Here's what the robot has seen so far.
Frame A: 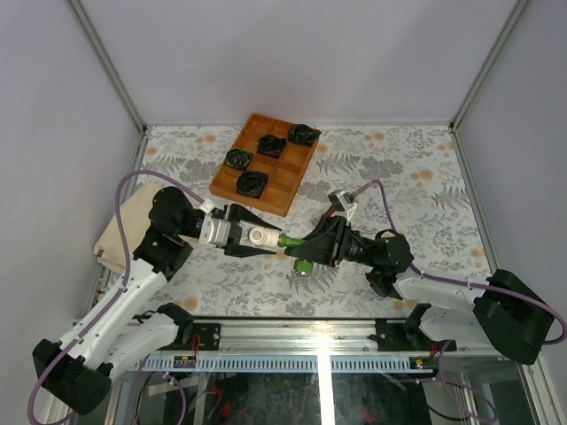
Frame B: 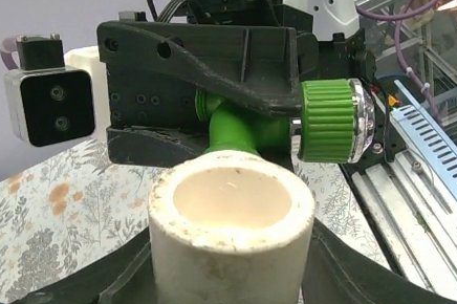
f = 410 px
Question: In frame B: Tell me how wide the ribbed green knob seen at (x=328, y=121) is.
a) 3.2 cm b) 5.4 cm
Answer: a)

